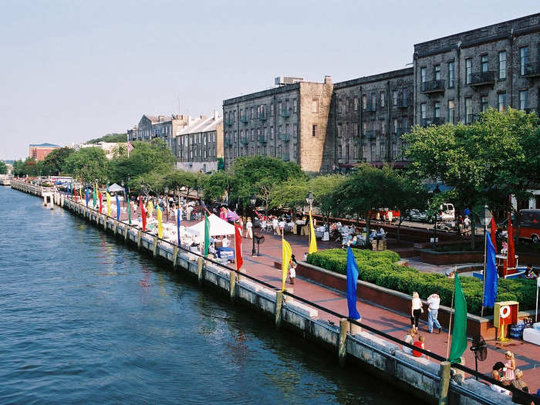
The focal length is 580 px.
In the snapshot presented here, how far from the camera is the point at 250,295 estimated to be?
1067 inches

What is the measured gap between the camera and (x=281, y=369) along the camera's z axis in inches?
806

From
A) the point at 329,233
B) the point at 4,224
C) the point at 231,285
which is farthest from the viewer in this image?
the point at 4,224

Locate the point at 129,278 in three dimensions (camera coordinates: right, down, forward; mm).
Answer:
(-8954, 4834, 37188)

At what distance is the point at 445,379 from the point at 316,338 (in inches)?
280

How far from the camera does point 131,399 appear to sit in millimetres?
18594

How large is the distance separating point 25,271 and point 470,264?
29.0 meters

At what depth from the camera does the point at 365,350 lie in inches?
742

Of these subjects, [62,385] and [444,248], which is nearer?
[62,385]

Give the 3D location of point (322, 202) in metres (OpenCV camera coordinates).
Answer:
(3.70, 0.00, 41.31)

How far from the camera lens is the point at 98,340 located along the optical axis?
24.4 meters

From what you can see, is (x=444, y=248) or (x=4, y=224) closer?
(x=444, y=248)

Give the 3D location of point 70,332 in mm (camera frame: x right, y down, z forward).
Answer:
(-8841, 5746, 25781)

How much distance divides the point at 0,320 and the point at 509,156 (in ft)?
91.3

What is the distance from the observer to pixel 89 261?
43906 mm

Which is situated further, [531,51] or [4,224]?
[4,224]

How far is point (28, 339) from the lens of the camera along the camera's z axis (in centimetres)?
2494

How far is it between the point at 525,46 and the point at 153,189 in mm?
49960

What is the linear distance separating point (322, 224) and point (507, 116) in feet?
62.9

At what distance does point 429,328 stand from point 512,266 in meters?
7.35

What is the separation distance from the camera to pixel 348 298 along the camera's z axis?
19.8 metres

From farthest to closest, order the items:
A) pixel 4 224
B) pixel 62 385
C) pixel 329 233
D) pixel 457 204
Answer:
1. pixel 4 224
2. pixel 329 233
3. pixel 457 204
4. pixel 62 385

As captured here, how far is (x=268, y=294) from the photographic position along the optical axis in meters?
25.5
